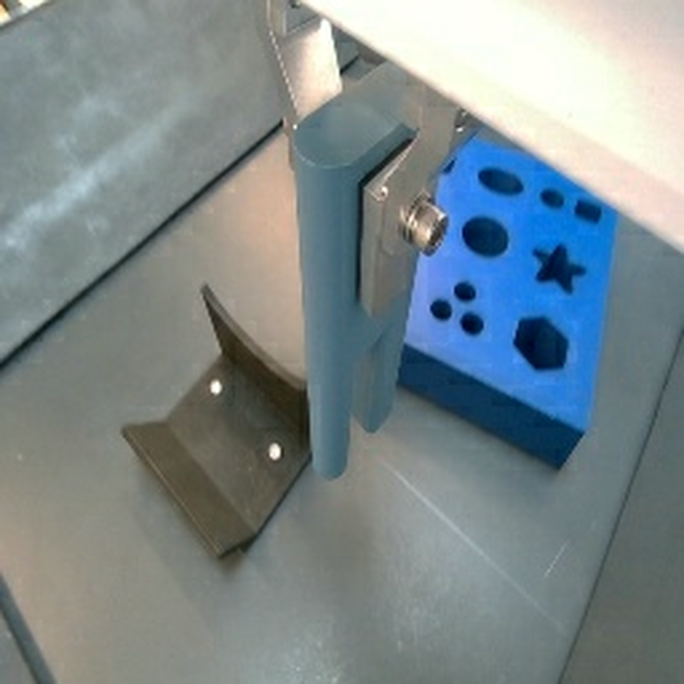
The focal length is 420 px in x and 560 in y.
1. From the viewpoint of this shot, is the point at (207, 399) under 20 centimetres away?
no
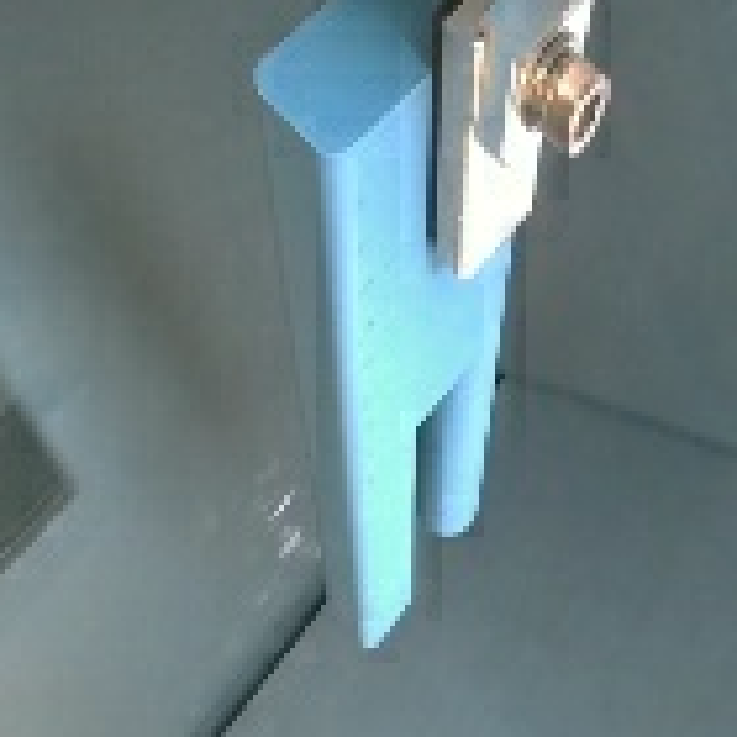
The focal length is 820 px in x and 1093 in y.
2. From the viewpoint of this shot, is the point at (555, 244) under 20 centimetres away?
no
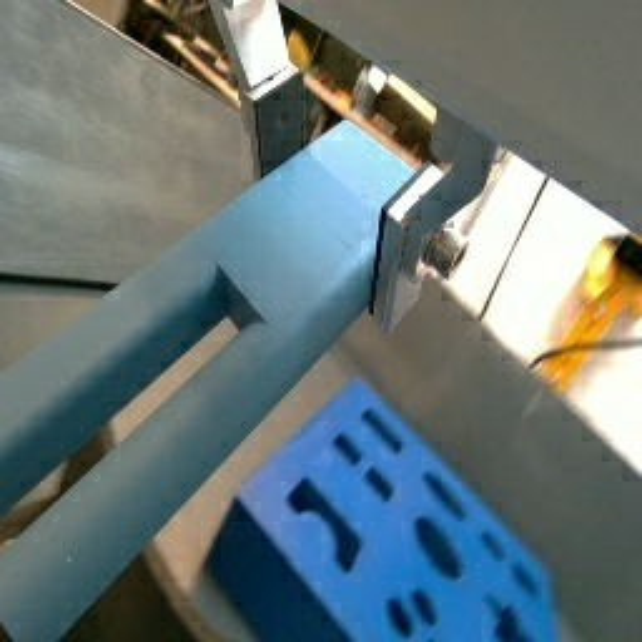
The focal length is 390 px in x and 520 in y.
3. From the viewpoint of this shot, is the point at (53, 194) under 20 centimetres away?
no
